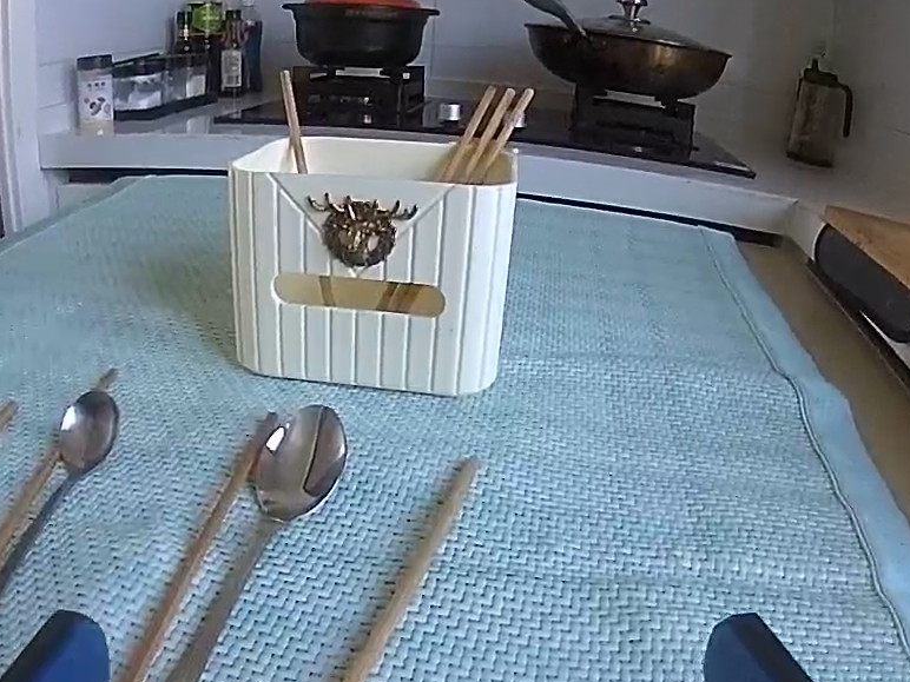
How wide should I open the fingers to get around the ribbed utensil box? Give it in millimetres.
153
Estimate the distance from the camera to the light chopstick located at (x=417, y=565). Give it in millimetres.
287
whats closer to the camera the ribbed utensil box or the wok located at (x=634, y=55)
ribbed utensil box
